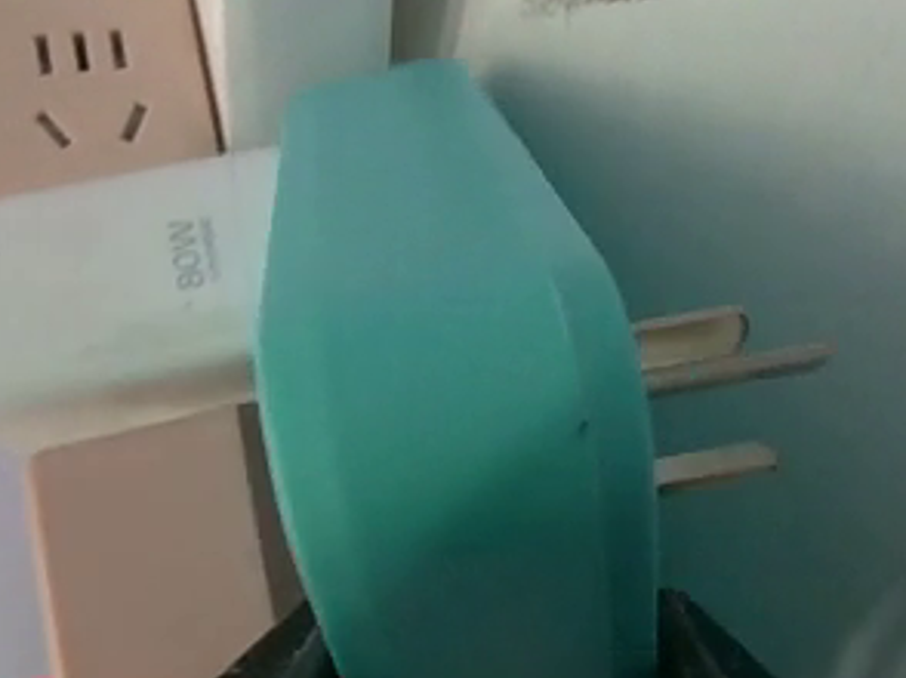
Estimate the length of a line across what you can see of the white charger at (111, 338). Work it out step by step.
True span ≈ 3.6 cm
Edges: (81, 182), (130, 430)
Span in the image = √((130 − 81)² + (430 − 182)²) = 253 px
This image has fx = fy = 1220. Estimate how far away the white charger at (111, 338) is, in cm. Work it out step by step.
Depth = focal length × true span ÷ span in the image = 1220 × 3.6 ÷ 253 = 17.4 cm
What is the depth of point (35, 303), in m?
0.166
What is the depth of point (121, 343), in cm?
16.6
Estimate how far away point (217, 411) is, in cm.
17.1
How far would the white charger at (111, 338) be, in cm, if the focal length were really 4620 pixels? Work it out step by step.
Depth = focal length × true span ÷ span in the image = 4620 × 3.6 ÷ 253 = 65.7 cm
